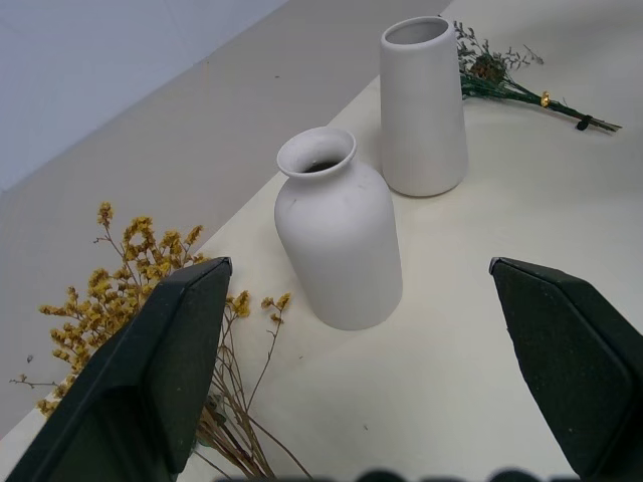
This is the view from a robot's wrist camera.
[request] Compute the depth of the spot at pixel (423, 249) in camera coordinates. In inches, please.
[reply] 13.1 in
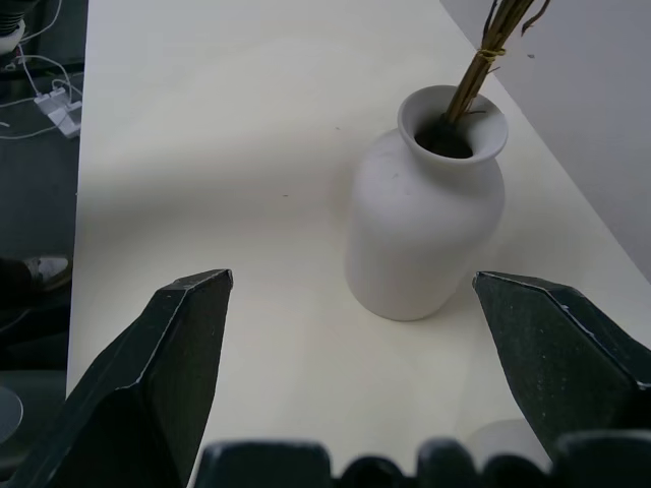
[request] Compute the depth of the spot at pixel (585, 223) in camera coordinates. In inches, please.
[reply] 13.1 in
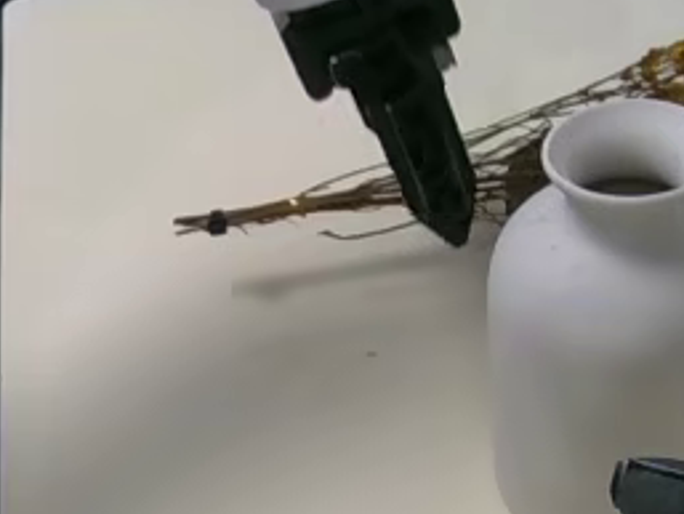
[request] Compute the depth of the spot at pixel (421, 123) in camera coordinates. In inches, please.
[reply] 15.8 in
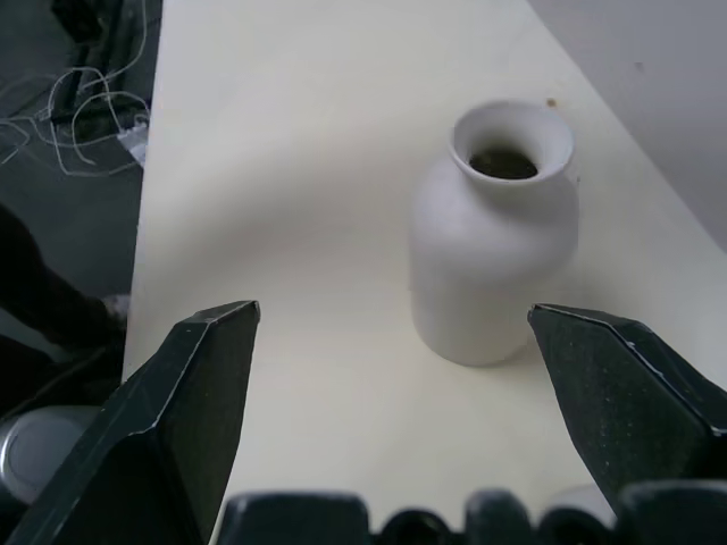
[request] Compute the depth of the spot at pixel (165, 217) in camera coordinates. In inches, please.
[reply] 14.1 in
